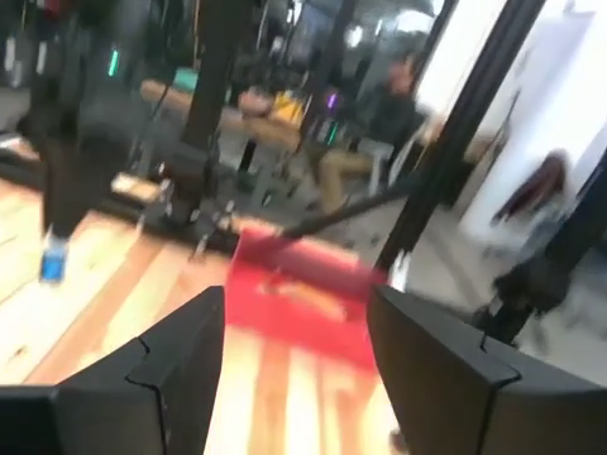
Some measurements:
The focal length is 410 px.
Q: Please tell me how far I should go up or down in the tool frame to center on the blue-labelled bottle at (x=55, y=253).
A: It's 7.2 cm down.
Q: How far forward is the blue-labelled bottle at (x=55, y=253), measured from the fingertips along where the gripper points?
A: About 20.2 cm.
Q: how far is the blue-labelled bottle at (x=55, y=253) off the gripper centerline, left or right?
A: From here, 17.8 cm to the left.
